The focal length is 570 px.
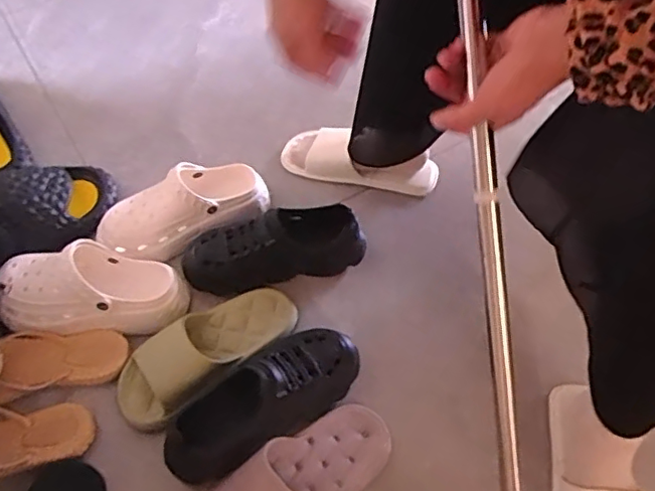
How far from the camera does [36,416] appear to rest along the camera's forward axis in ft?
2.346

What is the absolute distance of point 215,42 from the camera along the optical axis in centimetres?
116.3

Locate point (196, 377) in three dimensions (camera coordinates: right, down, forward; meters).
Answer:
(-0.166, 0.167, 0.718)

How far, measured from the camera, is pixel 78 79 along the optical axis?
111.6 centimetres

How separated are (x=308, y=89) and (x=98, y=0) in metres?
0.570

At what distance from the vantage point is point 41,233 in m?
0.815

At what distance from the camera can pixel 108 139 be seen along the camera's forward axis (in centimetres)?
101.8

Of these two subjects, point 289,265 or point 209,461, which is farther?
point 289,265

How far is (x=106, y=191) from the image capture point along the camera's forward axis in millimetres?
911

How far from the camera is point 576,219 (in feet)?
2.237

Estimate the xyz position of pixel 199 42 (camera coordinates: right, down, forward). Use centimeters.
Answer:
(-26.4, -41.8, 117.0)

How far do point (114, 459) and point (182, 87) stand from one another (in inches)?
27.63

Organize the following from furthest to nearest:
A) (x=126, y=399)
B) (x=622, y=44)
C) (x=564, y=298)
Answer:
(x=564, y=298)
(x=126, y=399)
(x=622, y=44)

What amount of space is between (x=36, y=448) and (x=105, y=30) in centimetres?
87.9

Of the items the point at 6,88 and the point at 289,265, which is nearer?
the point at 289,265

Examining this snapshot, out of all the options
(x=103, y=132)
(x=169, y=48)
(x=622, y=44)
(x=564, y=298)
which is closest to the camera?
(x=622, y=44)

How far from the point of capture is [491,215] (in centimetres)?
47.8

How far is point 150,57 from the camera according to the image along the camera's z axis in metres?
1.164

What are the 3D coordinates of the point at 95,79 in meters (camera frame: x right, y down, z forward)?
(-0.463, -0.329, 1.124)

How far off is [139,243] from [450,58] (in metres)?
0.541

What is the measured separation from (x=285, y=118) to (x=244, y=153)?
9.9 cm

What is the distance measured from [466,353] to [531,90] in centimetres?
47.7

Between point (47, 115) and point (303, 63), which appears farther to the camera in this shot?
point (47, 115)
